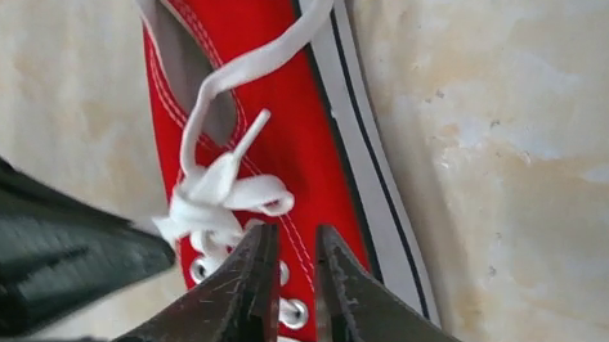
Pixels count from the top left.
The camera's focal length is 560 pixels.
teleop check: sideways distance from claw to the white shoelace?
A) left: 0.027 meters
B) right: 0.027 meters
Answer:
A
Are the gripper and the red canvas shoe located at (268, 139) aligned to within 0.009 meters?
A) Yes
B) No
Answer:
B
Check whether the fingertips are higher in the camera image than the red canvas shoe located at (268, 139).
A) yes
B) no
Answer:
B
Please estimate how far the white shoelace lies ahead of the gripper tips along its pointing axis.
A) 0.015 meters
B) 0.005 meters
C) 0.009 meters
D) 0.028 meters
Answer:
D
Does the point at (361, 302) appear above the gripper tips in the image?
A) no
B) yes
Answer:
A
